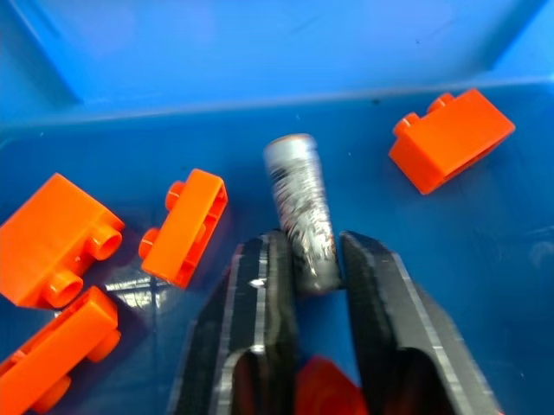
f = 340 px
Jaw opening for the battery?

1.4 centimetres

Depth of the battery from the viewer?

9.3 centimetres

